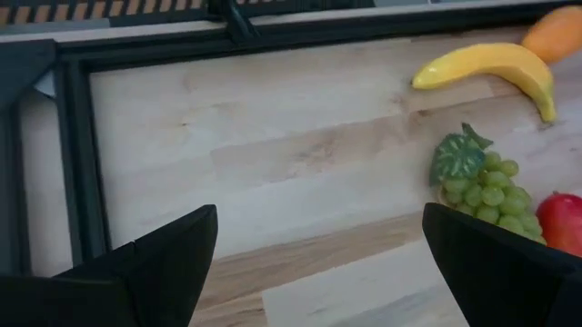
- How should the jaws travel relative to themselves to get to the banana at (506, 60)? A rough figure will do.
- right: 9in, then up: 2in, then forward: 10in
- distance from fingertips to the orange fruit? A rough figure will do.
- 17in
